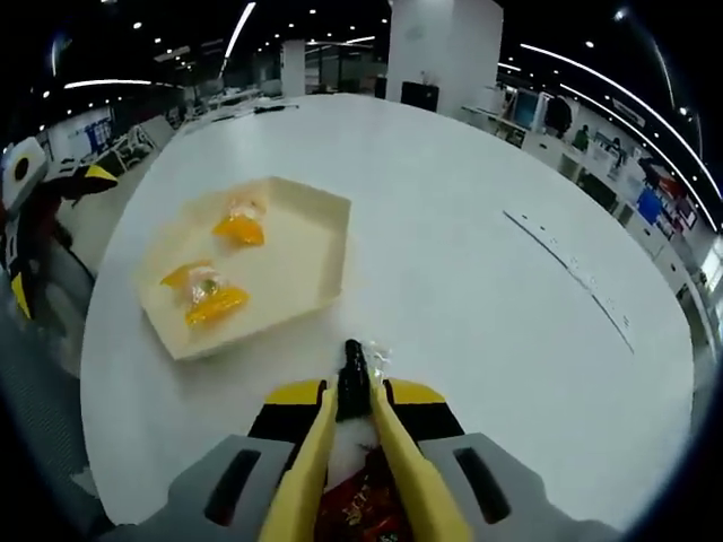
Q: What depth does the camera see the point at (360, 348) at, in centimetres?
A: Looks like 15.2 cm.
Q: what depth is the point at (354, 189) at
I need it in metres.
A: The depth is 0.305 m.
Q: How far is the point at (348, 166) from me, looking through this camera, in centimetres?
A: Approximately 35.7 cm.
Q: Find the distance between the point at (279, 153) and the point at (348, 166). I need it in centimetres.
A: Around 16.3 cm.
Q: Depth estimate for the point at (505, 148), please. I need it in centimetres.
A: Estimated at 60.4 cm.
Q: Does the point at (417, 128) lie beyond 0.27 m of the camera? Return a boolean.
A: true
